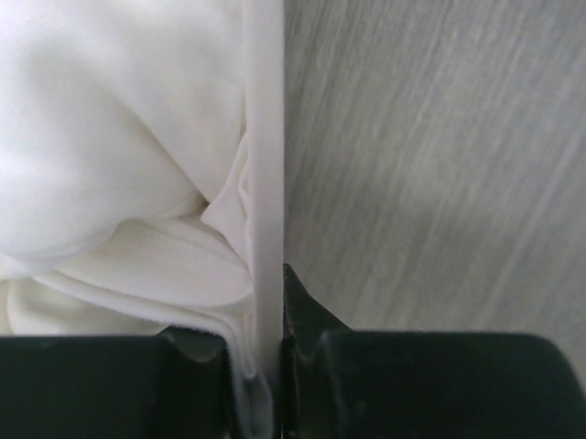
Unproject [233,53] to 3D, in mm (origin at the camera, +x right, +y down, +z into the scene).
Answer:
(-22, -60, 142)

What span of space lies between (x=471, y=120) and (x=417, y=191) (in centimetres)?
3.3

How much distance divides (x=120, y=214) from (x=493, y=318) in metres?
0.166

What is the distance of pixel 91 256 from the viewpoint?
0.160 metres

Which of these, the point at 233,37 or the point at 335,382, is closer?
the point at 335,382

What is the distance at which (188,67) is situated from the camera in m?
0.143

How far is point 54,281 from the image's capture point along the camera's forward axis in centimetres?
15.6

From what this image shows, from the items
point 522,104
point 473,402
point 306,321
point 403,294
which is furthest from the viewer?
point 403,294

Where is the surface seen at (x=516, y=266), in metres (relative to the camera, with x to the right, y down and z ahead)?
(0.094, 0.020, 0.171)

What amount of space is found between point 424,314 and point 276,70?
0.401ft

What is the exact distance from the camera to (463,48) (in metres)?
0.149

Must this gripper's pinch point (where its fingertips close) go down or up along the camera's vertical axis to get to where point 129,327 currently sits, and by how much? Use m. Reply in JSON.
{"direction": "down", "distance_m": 0.025}

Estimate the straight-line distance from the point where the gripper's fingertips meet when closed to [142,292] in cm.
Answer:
5.0

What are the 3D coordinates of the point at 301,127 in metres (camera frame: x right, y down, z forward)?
(0.003, -0.037, 0.161)

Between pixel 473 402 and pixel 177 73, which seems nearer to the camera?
pixel 473 402

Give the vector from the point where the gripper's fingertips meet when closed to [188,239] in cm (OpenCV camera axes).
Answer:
(-3.2, -1.2, 1.7)

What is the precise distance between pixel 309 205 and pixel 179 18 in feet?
0.283

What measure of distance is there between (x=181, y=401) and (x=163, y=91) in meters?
0.123

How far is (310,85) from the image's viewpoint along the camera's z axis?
15.7 centimetres

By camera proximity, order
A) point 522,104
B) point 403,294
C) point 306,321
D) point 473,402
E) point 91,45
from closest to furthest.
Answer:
point 473,402 → point 306,321 → point 91,45 → point 522,104 → point 403,294

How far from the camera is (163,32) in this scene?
0.137 m

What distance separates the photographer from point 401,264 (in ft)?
0.576

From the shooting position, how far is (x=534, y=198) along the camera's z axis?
16.3 cm

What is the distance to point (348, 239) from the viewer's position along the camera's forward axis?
17.4cm

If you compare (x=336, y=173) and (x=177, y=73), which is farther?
(x=336, y=173)

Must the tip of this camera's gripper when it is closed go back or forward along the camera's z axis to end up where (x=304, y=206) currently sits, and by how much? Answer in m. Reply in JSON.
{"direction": "forward", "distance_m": 0.023}

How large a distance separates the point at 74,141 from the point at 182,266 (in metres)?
0.063
